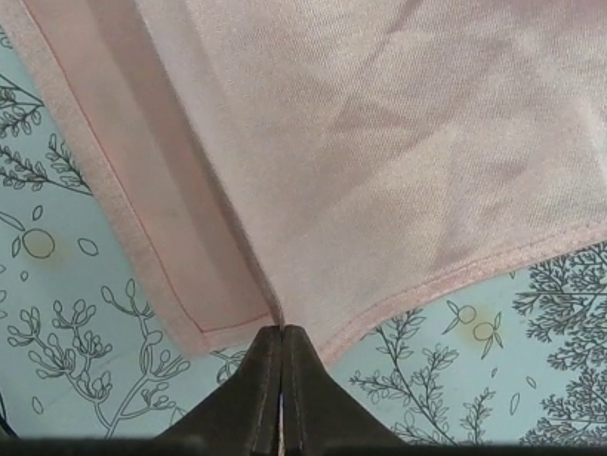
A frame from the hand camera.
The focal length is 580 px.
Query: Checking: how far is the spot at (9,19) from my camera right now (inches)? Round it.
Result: 5 inches
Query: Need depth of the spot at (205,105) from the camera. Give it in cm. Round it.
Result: 15 centimetres
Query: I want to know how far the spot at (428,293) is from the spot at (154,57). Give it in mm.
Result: 102 millimetres
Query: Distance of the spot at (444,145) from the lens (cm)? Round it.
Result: 16 centimetres
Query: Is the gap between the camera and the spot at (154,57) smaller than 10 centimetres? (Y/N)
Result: N
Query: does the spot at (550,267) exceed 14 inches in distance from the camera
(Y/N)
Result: N
